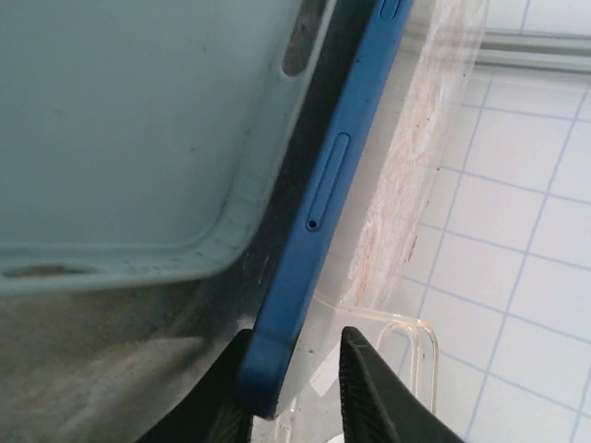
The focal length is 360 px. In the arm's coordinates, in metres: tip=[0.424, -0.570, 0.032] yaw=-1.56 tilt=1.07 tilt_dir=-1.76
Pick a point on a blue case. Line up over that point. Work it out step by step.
Blue case: at (282, 314)
Where the gripper would land: (243, 321)
Error right in the image ≈ -0.010 m (measured in the arm's xy plane; from this camera angle, the point appears right of the landing spot)
Error up in the image ≈ 0.025 m
Image right, in the arm's axes = (cos(yaw), sin(yaw)) = (cos(-1.56), sin(-1.56)) = (0.011, -1.000)
Image up, in the arm's axes = (-sin(yaw), cos(yaw)) = (1.000, 0.011)
Move = error right × image right + error up × image up = -0.010 × (0.011, -1.000) + 0.025 × (1.000, 0.011) = (0.025, 0.010) m
New position = tip + move = (0.424, -0.570) + (0.025, 0.010) = (0.449, -0.560) m
Distance to move = √(0.025² + 0.010²) = 0.027 m
Lined up already (within 0.02 m)? 0.027 ≥ 0.02, so no
